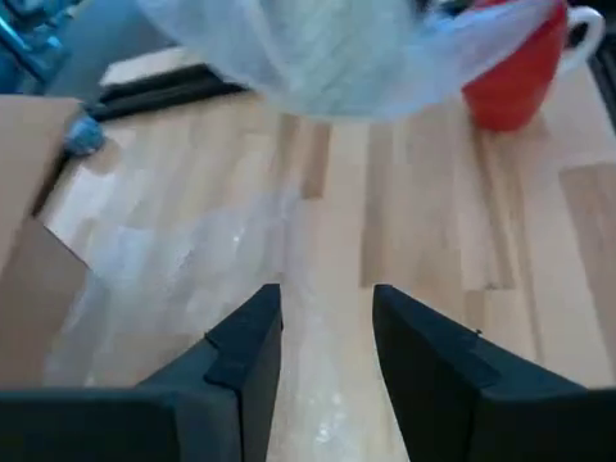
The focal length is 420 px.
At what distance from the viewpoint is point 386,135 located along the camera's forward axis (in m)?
0.474

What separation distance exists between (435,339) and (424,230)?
1.073ft

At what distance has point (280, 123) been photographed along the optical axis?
0.549 meters

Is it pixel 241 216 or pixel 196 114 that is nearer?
pixel 241 216

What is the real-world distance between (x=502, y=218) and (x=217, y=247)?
0.287 m

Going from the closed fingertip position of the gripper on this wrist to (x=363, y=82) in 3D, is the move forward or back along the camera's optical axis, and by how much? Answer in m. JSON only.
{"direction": "forward", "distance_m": 0.143}

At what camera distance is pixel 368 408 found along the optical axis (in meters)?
0.316

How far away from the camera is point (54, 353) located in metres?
0.440

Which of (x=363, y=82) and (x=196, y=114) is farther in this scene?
(x=196, y=114)

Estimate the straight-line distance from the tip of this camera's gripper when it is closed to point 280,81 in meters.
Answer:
0.185

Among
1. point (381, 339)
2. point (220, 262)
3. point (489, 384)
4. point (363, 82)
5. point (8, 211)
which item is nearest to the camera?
point (489, 384)

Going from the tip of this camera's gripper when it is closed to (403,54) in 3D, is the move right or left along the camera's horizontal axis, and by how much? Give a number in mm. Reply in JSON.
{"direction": "right", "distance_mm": 50}

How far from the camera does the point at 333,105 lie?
0.852 ft

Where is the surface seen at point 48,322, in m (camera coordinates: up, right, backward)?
(-0.095, -0.271, -0.418)

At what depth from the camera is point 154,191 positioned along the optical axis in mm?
553

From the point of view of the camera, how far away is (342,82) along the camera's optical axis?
0.252m

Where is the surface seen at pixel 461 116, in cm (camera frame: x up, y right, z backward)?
(12.4, 16.5, -45.5)

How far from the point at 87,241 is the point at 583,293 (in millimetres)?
547

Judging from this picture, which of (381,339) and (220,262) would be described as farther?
(220,262)

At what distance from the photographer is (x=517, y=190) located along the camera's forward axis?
0.381 m

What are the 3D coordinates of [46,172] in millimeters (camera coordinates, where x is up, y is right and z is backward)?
(34, -151, -233)

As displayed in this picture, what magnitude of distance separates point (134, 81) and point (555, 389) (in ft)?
2.629

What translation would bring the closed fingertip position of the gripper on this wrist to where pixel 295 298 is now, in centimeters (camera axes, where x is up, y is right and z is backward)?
(-4.3, -1.8, -28.1)

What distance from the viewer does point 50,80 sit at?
297.8cm

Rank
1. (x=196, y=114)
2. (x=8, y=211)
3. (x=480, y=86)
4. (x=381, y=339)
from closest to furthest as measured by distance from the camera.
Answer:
(x=381, y=339) < (x=8, y=211) < (x=480, y=86) < (x=196, y=114)

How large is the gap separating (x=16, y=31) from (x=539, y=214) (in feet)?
12.389

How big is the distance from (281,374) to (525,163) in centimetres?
29.6
